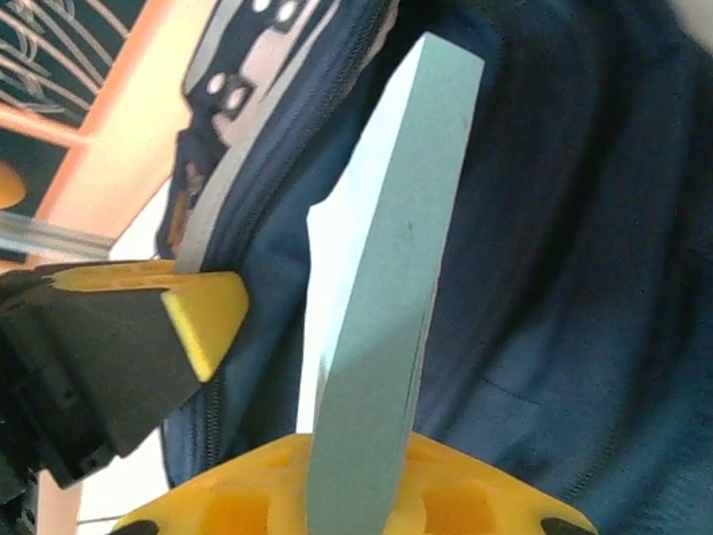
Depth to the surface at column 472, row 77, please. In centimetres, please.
It's roughly 8.1 centimetres from the lens.
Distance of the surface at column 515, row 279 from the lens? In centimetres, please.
16.5 centimetres, roughly.
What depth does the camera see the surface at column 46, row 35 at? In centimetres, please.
I'd estimate 51.5 centimetres.
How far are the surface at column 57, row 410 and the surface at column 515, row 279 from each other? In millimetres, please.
Around 147 millimetres.
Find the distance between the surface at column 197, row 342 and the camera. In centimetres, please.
Roughly 17.4 centimetres from the viewpoint.
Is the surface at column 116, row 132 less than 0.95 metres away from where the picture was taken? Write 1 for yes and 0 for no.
1
